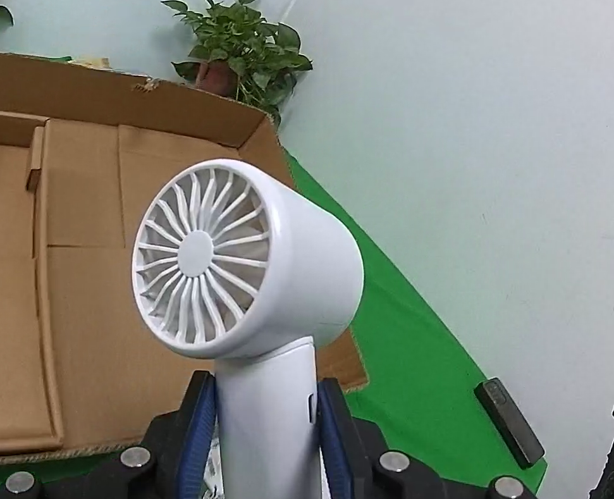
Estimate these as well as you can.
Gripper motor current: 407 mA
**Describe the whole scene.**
A robot gripper with dark jaws holds a white handheld fan upright. Behind it are a cardboard box on a green surface and a leafy potted plant. A pale wall fills the right side, and a small black object lies on the green surface near it.

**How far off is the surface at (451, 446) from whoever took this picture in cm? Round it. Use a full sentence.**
Looking through the camera, the surface at (451, 446) is about 41 centimeters away.

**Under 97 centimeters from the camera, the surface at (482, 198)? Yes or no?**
yes

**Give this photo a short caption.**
Gripper holding a white handheld fan

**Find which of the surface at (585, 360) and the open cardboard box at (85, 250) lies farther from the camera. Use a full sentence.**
Between the surface at (585, 360) and the open cardboard box at (85, 250), the more distant from the lens is the surface at (585, 360).

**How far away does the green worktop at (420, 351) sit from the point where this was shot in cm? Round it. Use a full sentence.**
The image puts the green worktop at (420, 351) at a depth of 56 centimeters.

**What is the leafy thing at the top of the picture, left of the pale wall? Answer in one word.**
Plant

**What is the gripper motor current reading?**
The gripper motor current is 407 mA.

